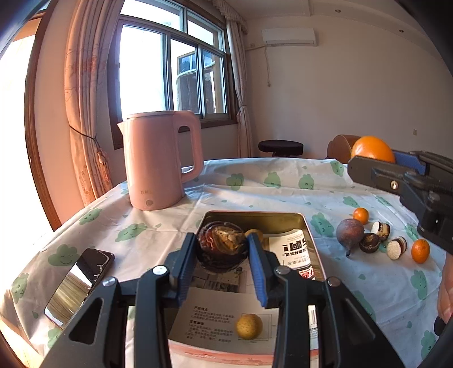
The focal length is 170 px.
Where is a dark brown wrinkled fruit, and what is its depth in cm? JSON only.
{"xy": [224, 244], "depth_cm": 10.4}
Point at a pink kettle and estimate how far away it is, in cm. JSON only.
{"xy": [156, 179], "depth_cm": 35.0}
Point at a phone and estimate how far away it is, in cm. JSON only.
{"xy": [90, 267], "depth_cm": 19.0}
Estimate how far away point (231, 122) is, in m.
2.154
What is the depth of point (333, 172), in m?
0.410
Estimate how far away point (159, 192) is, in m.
0.360
